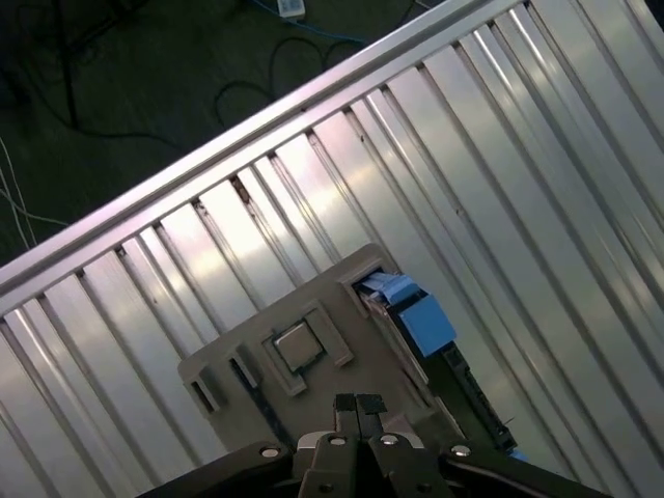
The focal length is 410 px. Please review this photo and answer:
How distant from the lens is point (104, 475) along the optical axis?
358mm

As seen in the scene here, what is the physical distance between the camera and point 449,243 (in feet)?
1.226

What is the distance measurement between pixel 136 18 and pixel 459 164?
1220 mm

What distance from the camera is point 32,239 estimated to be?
3.887ft

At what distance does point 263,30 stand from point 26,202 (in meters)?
0.855

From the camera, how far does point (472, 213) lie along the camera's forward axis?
374mm

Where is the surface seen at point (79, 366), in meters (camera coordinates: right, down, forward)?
(-0.223, 0.099, 0.362)

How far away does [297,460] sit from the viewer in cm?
11.1

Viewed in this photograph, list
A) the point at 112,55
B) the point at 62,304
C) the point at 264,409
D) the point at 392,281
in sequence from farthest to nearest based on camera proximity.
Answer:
the point at 112,55, the point at 62,304, the point at 264,409, the point at 392,281

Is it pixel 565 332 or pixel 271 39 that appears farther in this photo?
pixel 271 39

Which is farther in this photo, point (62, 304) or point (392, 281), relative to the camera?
point (62, 304)

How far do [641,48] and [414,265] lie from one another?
29.8 cm

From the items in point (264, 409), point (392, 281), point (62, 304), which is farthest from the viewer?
point (62, 304)

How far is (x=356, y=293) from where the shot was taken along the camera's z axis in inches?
12.87

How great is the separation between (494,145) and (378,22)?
103.4cm

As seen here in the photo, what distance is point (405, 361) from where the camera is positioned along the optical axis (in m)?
0.282

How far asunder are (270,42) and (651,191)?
1.109 metres

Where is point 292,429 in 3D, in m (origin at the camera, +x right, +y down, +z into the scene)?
(-0.033, 0.151, 0.357)

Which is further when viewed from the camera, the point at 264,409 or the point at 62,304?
the point at 62,304

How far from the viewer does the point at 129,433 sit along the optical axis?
361mm

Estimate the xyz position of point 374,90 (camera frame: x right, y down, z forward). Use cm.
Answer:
(4.0, -15.0, 37.4)

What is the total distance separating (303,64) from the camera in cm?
120.9

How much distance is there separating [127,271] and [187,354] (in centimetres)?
9.2
